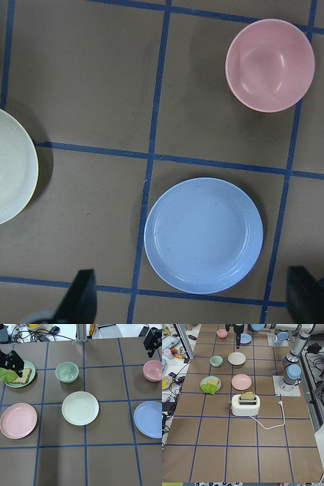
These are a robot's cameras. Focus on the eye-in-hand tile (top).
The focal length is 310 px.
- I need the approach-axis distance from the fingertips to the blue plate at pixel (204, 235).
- around 36.9 cm
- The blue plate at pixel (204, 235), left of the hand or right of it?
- right
